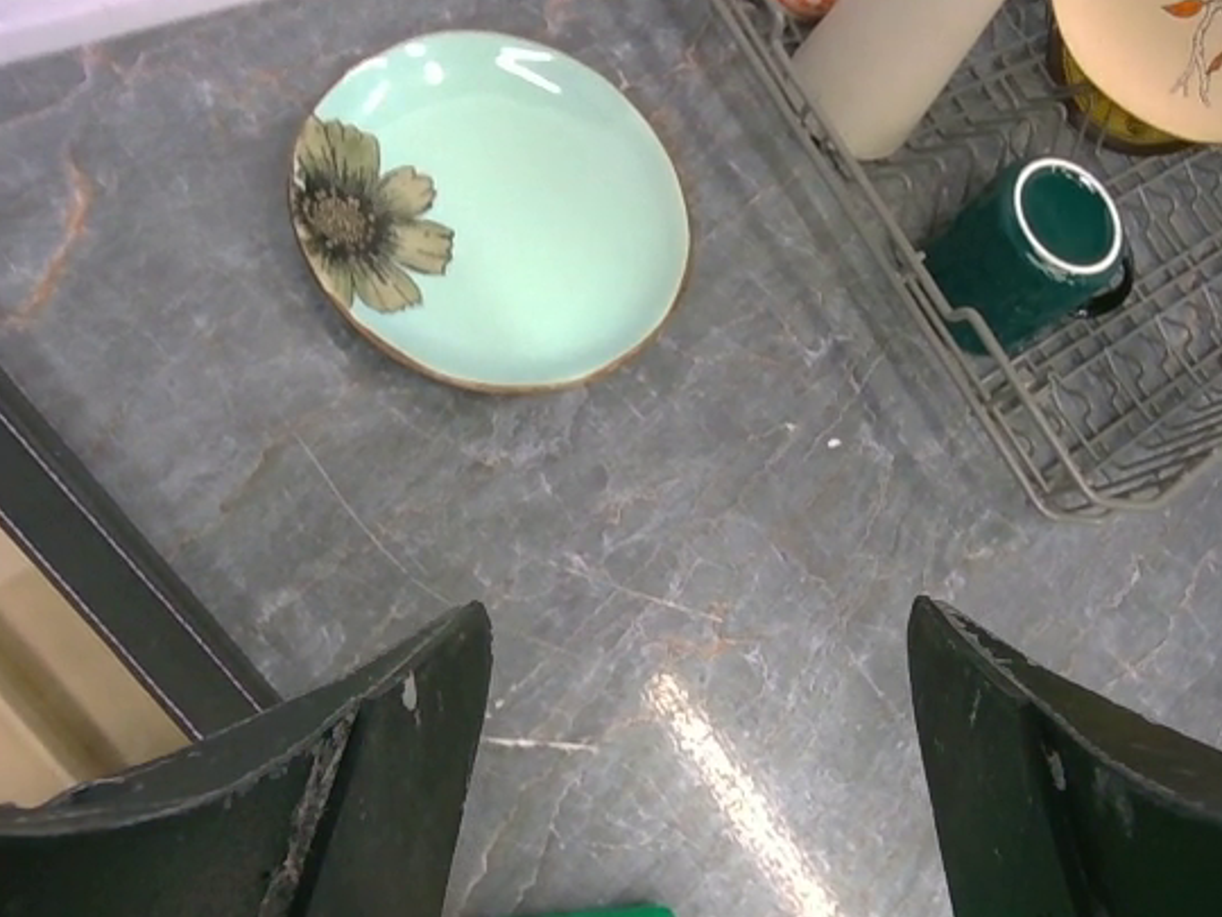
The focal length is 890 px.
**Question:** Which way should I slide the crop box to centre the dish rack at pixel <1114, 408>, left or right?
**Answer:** right

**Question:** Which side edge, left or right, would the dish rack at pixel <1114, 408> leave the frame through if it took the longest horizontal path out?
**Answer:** left

